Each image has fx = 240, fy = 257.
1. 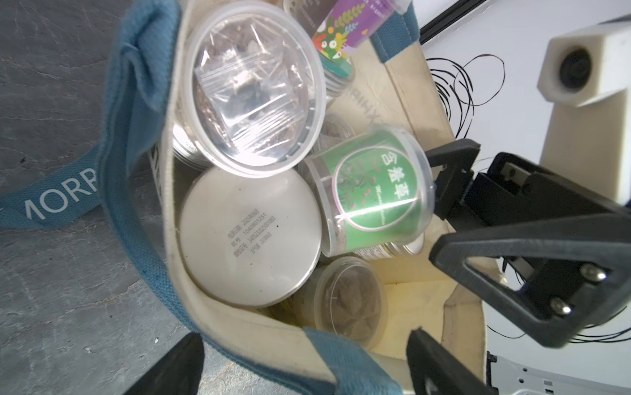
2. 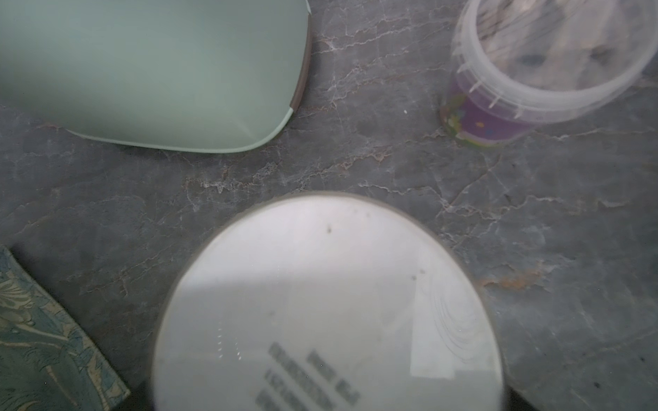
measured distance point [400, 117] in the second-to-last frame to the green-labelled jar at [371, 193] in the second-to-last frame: 14.7 centimeters
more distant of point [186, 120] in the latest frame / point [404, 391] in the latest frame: Point [186, 120] in the latest frame
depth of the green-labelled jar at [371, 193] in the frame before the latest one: 15.6 centimeters
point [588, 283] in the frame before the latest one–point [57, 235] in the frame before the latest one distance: 35.2 centimeters
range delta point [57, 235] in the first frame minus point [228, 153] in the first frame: 7.3 centimeters
